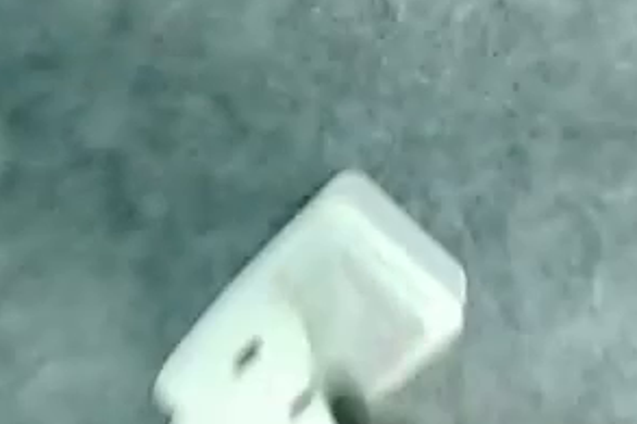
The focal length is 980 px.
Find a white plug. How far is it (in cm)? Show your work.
Location: (351, 301)
Endpoints: (239, 277), (358, 397)
Span in the image = sqrt((358 - 239)^2 + (397 - 277)^2) = 169 px
Actual span: about 2.9 cm
Depth = focal length * actual span / span in the image = 980 * 2.9 / 169 = 16.8 cm
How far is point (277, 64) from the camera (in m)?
0.155
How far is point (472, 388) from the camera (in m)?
0.178
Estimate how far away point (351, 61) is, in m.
0.155
